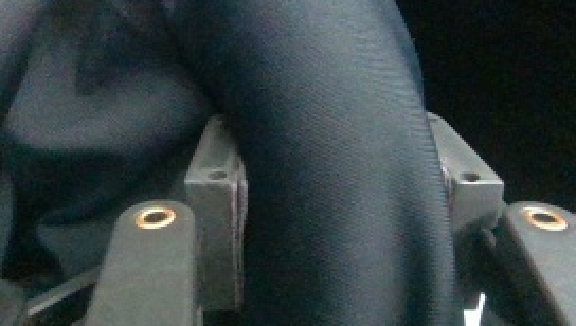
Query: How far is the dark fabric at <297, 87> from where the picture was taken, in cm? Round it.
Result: Depth: 8 centimeters.
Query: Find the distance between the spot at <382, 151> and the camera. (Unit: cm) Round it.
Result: It's 8 centimeters away.
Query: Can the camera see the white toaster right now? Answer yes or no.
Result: no
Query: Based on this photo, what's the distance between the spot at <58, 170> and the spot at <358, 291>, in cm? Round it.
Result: Approximately 8 centimeters.
